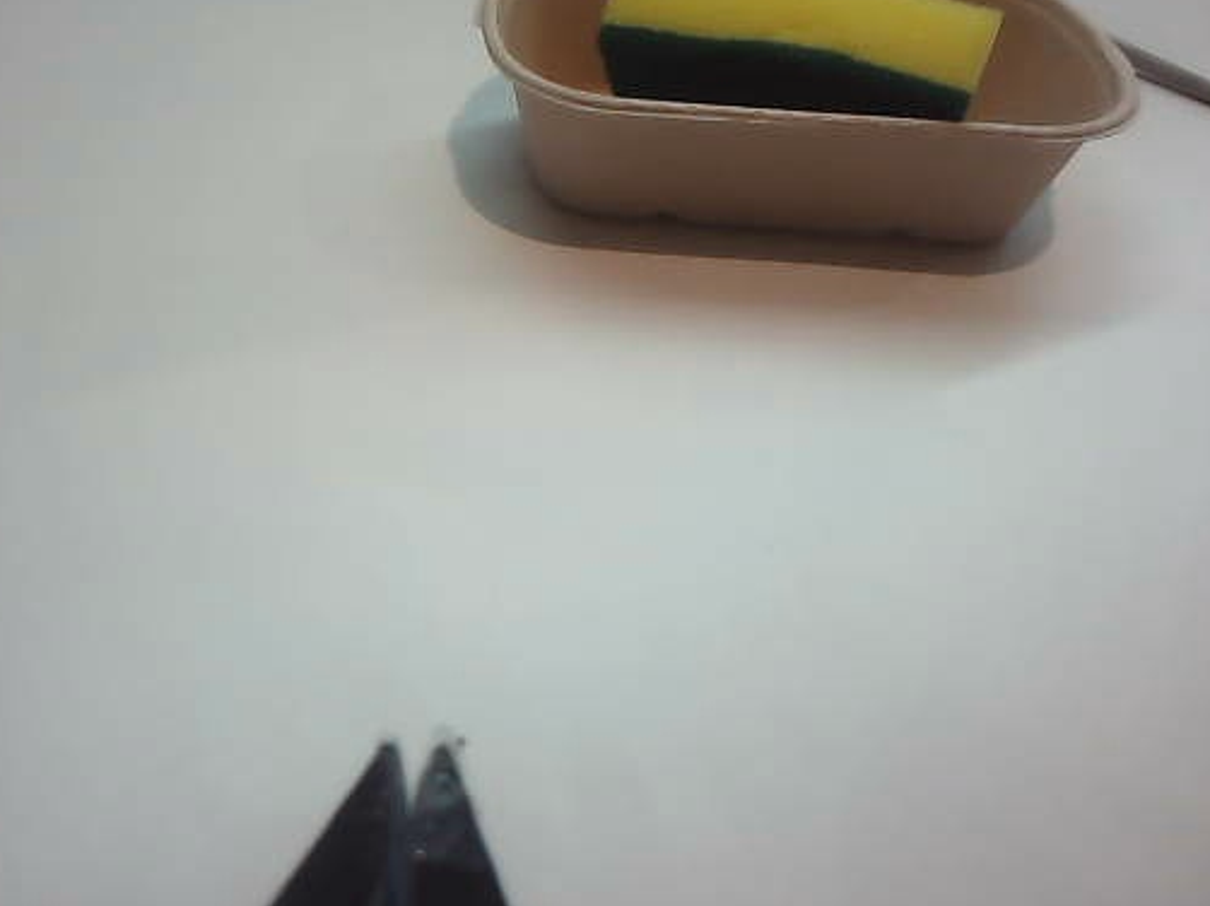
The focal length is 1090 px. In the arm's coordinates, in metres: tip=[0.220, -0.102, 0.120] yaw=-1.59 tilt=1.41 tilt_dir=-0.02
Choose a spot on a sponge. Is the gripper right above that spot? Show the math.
Sponge: at (700, 25)
Where the gripper would land: below the picture
Offset right in the picture: about 0.055 m
Offset up in the picture: about 0.252 m
Picture right, in the arm's axes = (cos(yaw), sin(yaw)) = (cos(-1.59), sin(-1.59)) = (-0.019, -1.000)
Picture up, in the arm's axes = (-sin(yaw), cos(yaw)) = (1.000, -0.019)
Move = offset right * picture right + offset up * picture up = 0.055 * (-0.019, -1.000) + 0.252 * (1.000, -0.019) = (0.251, -0.060) m
Target = tip + move = (0.220, -0.102) + (0.251, -0.060) = (0.471, -0.162) m
Length of the move = sqrt(0.251^2 + (-0.060)^2) = 0.258 m
Lined up (within 0.02 m)? 0.258 >= 0.02, so no
